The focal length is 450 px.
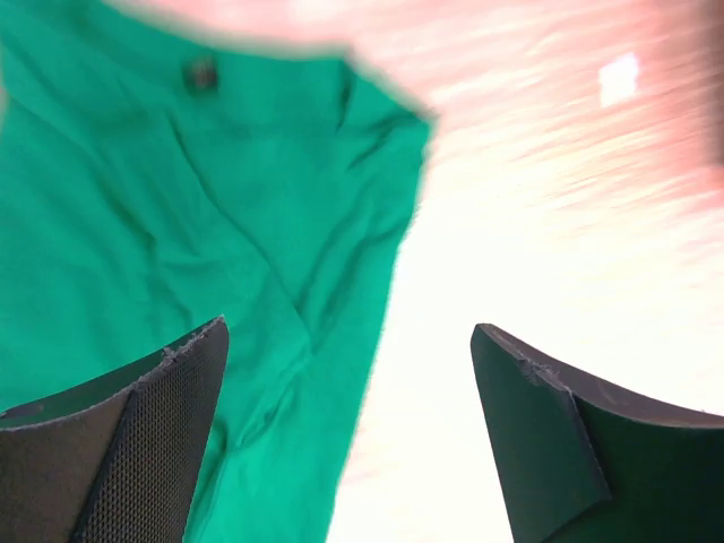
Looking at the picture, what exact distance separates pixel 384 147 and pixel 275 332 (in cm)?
13.6

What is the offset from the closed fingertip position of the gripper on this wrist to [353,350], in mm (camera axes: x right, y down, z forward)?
(-3, 33, 150)

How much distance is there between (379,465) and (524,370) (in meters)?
0.256

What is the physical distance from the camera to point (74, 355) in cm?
24.9

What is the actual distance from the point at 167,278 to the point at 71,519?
7.99 inches

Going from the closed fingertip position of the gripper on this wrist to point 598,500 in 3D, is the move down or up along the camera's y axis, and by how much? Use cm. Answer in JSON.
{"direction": "down", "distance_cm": 1.9}

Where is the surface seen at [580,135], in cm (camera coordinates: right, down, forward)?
(16.1, -10.3, 32.6)

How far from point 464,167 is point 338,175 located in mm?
89

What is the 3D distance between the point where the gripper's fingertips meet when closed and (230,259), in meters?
0.140

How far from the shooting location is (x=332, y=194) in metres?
0.277

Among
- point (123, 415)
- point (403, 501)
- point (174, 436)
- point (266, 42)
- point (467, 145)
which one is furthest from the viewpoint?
point (403, 501)

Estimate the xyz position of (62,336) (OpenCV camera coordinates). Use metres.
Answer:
(-0.168, 0.035, 0.245)

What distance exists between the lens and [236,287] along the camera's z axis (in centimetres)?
26.8

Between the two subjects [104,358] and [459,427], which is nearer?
[104,358]

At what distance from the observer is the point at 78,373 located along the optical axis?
0.825 ft

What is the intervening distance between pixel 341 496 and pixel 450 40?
32.3cm

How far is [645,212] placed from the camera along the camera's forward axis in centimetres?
35.9

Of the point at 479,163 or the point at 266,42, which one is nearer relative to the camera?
the point at 266,42

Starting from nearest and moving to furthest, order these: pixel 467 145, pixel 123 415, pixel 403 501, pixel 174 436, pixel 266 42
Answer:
pixel 123 415
pixel 174 436
pixel 266 42
pixel 467 145
pixel 403 501

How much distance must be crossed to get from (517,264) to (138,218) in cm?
25.6

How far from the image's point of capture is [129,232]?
24.5 centimetres

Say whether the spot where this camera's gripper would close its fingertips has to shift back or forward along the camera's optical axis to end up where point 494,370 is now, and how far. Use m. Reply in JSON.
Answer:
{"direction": "back", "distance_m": 0.026}

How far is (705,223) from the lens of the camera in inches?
15.07

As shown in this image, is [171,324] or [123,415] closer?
[123,415]

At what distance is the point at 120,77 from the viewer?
23.1 cm

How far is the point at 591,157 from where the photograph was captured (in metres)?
0.333

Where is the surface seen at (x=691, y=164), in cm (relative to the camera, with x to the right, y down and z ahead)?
(27.3, -9.1, 36.5)
